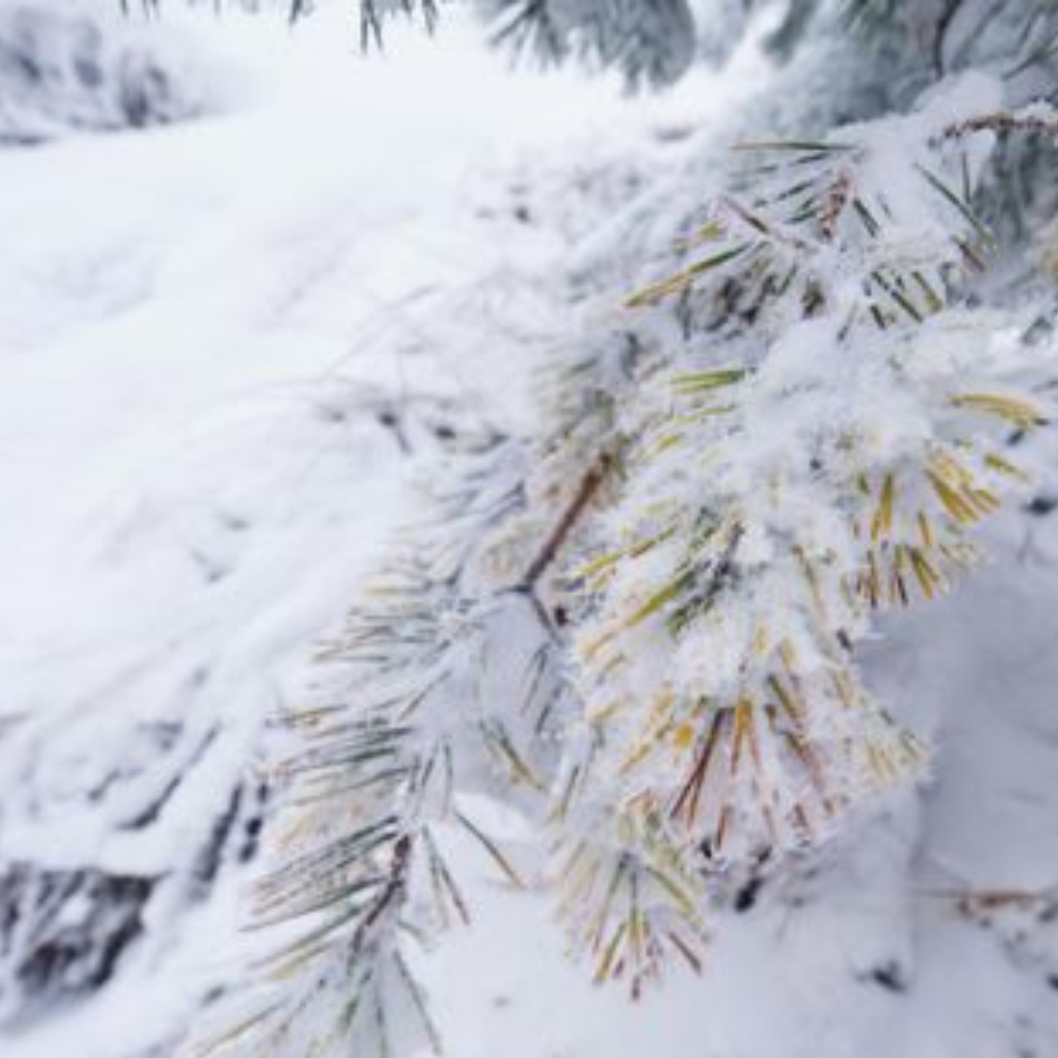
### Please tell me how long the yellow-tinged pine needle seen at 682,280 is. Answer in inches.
The length of the yellow-tinged pine needle seen at 682,280 is about 2.3 inches.

